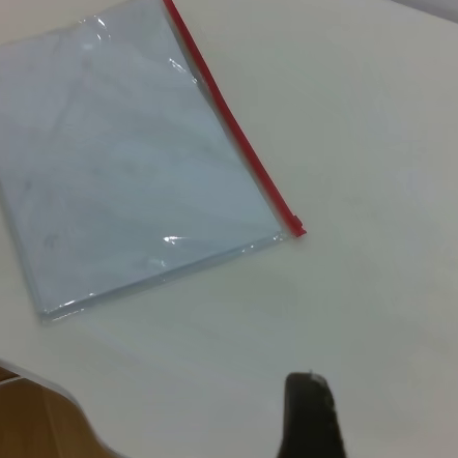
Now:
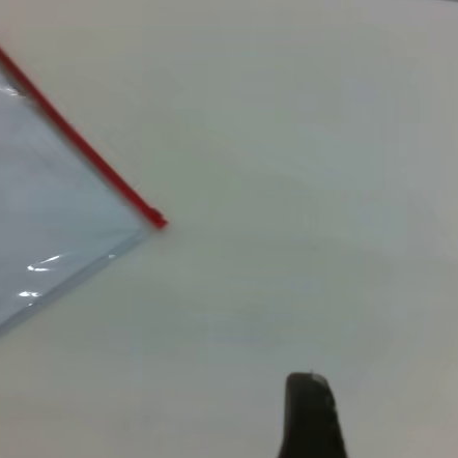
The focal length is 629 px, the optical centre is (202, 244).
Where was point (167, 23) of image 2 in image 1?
[350, 44]
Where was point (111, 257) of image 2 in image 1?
[244, 251]
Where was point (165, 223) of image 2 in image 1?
[302, 232]
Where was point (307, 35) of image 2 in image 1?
out of view
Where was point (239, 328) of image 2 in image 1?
[353, 355]
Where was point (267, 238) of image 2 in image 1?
[402, 275]
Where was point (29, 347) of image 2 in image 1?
[151, 313]
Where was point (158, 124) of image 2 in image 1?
[318, 138]
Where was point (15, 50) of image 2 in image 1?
[201, 37]
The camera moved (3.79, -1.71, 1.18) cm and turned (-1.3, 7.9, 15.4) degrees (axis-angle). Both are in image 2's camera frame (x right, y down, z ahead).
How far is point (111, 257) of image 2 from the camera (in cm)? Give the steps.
Same point in image 1: (244, 251)
Lens distortion: small
Corrected for the turn = (244, 251) rotated by (1.3, -7.9, -15.4) degrees = (157, 237)
Shift in x = 157 − 111 = 46 px
Pixels from centre = 157 − 202 = -45 px
Depth = (focal length × move right − pixels from centre × move ahead) / shift = (629 × 3.79 − (-45) × 1.18) / 46 = (2383.91 − (-53.1)) / 46 = 2437.01 / 46 = 53.0 cm
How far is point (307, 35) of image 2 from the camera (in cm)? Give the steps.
Same point in image 1: out of view, so can't triangulate
Depth ≈ 68.2 cm
